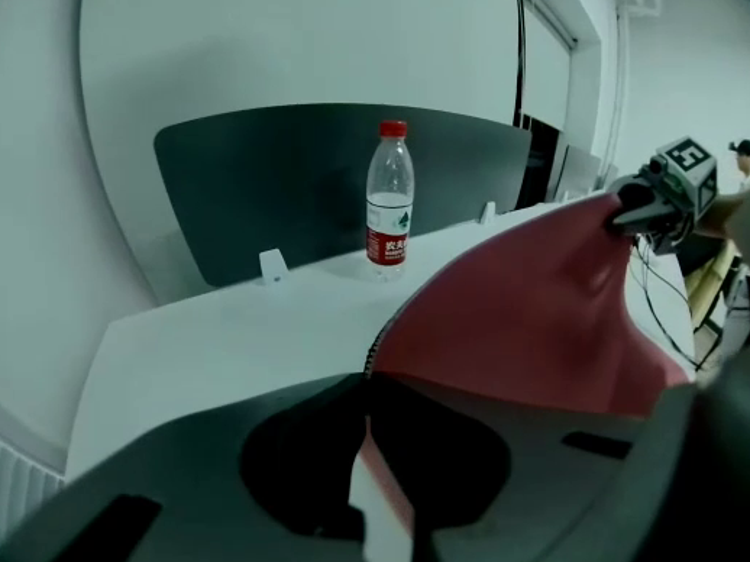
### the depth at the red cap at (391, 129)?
23.4 centimeters

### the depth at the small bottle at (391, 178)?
25.9 centimeters

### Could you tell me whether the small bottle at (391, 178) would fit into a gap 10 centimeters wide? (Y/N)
Y

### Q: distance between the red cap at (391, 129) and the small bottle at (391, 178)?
6.0 centimeters

